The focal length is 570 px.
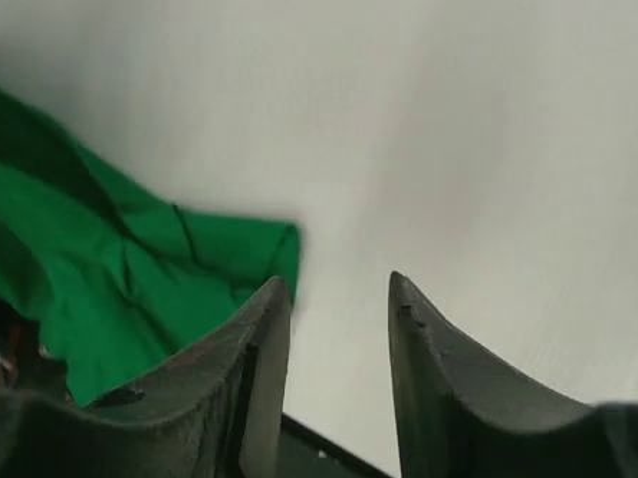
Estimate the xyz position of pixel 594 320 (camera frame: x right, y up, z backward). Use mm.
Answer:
(191, -57, -382)

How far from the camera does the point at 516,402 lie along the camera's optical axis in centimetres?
7.1

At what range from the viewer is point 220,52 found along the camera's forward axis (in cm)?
53.8

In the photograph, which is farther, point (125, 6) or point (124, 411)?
point (125, 6)

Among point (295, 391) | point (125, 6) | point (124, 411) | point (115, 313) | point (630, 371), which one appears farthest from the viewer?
point (125, 6)

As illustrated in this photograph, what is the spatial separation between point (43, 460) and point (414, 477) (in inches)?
3.62

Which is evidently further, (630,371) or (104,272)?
(104,272)

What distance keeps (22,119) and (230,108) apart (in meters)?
0.238

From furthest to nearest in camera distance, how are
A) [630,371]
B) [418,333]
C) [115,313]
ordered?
[115,313], [630,371], [418,333]

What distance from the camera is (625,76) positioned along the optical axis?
0.384 metres

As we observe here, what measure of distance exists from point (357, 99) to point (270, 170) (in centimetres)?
9.9

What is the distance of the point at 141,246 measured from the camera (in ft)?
1.765

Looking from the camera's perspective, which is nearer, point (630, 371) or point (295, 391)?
point (630, 371)

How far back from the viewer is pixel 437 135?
0.440 metres

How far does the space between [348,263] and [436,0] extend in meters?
0.229

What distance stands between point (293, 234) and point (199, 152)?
0.439ft

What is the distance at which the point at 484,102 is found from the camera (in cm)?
42.5

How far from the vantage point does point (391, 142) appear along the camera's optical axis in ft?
1.496

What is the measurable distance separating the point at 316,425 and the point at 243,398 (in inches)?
15.26

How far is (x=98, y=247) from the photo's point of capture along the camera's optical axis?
0.541 m

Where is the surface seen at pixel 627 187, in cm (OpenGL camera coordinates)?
(21.6, 3.6, -37.9)

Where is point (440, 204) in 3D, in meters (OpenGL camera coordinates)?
(0.095, 0.027, -0.435)

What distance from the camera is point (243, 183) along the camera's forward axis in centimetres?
51.4
